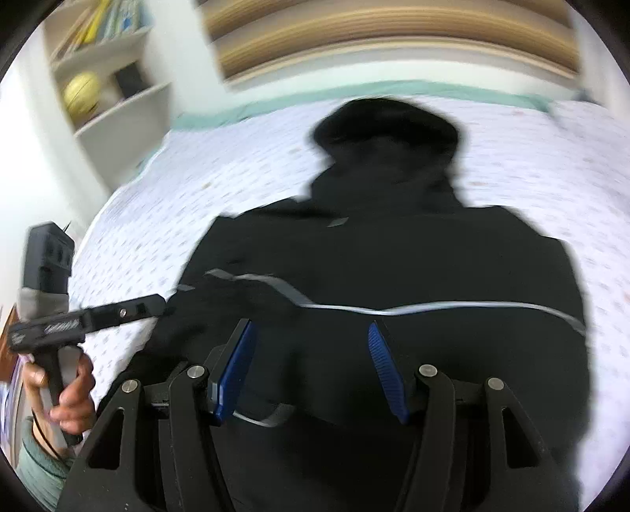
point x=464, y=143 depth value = 40.1 cm
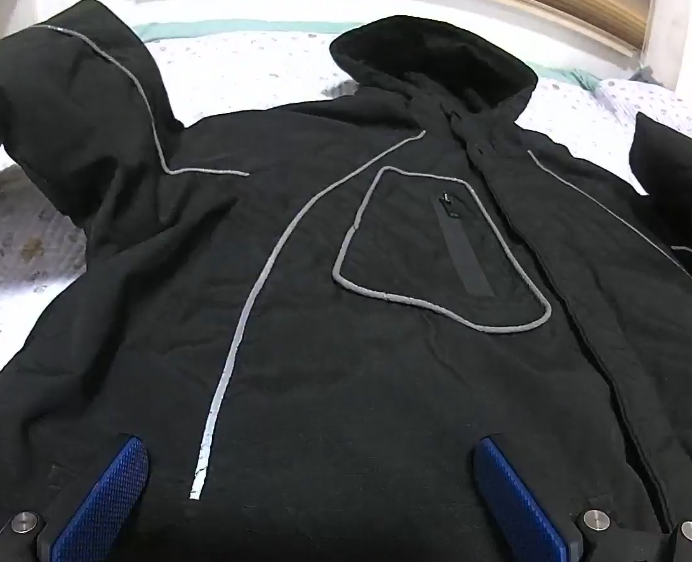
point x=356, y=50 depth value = 44.4 cm
